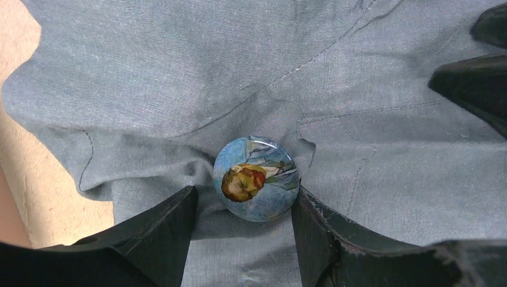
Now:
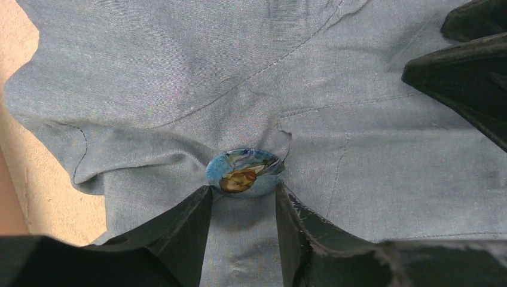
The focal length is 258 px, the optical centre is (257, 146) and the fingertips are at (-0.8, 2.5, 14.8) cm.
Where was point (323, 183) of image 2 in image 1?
[341, 193]
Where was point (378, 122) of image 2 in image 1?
[403, 131]
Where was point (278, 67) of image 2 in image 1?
[300, 72]
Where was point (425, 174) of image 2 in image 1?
[446, 185]
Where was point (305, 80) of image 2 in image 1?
[328, 86]
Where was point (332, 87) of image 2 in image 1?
[355, 94]
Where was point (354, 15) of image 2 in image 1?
[384, 17]
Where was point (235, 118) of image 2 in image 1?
[252, 125]
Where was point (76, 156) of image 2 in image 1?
[81, 160]
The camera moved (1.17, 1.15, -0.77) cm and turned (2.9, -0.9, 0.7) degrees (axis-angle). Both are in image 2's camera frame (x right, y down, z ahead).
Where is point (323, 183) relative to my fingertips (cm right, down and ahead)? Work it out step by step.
Same point in image 1: (341, 193)
Lens distortion: small
Without the rotation = (341, 193) rotated by (-2.9, 0.9, -0.7) degrees = (347, 206)
Parallax in x = 347 - 323 = 24 px
Pixels from centre = 347 - 257 = 90 px
Depth = (focal length × move right - pixels from centre × move ahead) / parallax = (258 × 1.17 - 90 × (-0.77)) / 24 = (301.86 - (-69.3)) / 24 = 371.16 / 24 = 15.5 cm
Right of the camera = (x - centre x) × depth / focal length = (323 - 257) × 15.5 / 258 = 4.0 cm
Down from the camera = (y - centre y) × depth / focal length = (183 - 146) × 15.5 / 258 = 2.2 cm
From the fingertips = (right, down, depth) - fingertips = (4.0, 2.2, 15.5) - (-0.8, 2.5, 14.8) = (4.8, -0.3, 0.7) cm
Between the fingers? maybe
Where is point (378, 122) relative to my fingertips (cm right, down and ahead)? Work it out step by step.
Same point in image 1: (403, 131)
Lens distortion: small
Without the rotation = (403, 131) rotated by (-2.9, 0.9, -0.7) degrees = (408, 142)
Parallax in x = 408 - 378 = 30 px
Pixels from centre = 408 - 257 = 151 px
Depth = (focal length × move right - pixels from centre × move ahead) / parallax = (258 × 1.17 - 151 × (-0.77)) / 30 = (301.86 - (-116.27)) / 30 = 418.13 / 30 = 13.9 cm
Right of the camera = (x - centre x) × depth / focal length = (378 - 257) × 13.9 / 258 = 6.5 cm
Down from the camera = (y - centre y) × depth / focal length = (122 - 146) × 13.9 / 258 = -1.3 cm
From the fingertips = (right, down, depth) - fingertips = (6.5, -1.3, 13.9) - (-0.8, 2.5, 14.8) = (7.3, -3.8, -0.9) cm
Between the fingers? no
